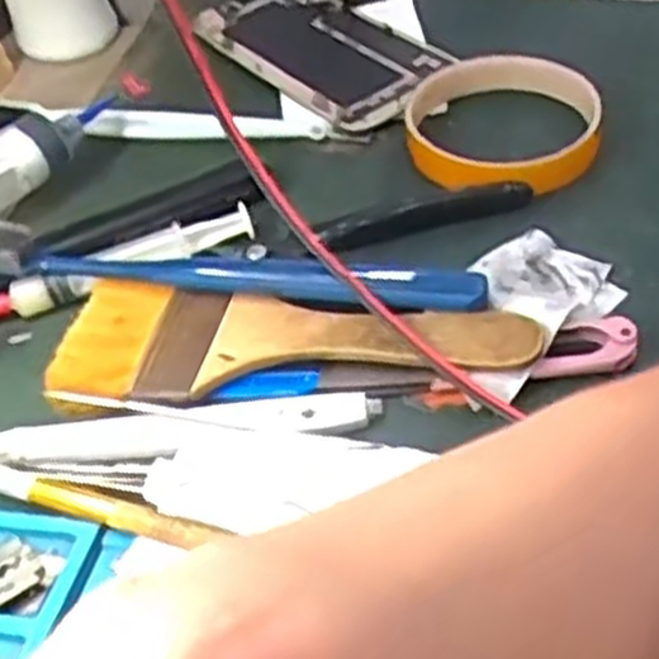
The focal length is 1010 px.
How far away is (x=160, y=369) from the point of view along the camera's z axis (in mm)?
345

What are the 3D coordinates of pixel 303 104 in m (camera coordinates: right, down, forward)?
(-0.011, -0.101, 0.458)

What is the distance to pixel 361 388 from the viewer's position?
0.34m

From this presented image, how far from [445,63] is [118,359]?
0.21 metres

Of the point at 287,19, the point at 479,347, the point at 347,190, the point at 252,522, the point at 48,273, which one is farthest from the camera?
the point at 287,19

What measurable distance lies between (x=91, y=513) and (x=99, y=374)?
5.6 centimetres

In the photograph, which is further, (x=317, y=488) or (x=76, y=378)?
(x=76, y=378)

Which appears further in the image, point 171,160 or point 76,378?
point 171,160

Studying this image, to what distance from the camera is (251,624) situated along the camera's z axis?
12.3 centimetres

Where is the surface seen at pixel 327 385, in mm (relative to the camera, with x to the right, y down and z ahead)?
(0, 19, 338)

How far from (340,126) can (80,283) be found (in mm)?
134

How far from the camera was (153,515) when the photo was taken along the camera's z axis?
0.987 feet

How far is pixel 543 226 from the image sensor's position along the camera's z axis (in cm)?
37.6

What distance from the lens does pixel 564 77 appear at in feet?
1.41

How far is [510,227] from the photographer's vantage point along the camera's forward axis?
0.38 m

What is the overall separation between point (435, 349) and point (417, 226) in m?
0.08

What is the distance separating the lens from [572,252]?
36.6 centimetres

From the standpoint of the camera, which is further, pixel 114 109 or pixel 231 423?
pixel 114 109

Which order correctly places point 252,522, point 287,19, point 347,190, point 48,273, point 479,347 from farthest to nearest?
point 287,19, point 347,190, point 48,273, point 479,347, point 252,522

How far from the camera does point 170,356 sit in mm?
348

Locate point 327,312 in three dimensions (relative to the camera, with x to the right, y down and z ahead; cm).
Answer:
(0.0, -0.6, 34.7)

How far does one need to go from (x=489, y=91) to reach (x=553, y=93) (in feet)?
0.09

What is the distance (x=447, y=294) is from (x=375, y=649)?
221mm
